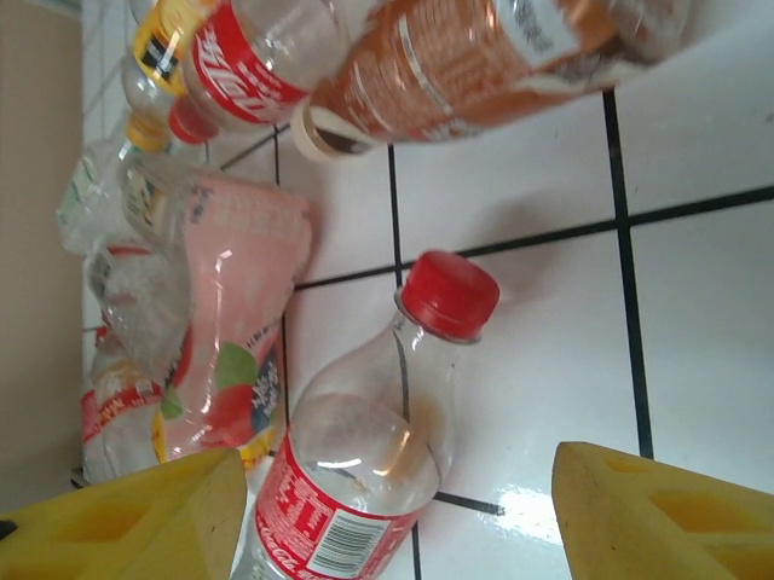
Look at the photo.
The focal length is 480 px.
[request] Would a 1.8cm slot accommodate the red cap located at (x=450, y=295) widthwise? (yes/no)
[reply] No
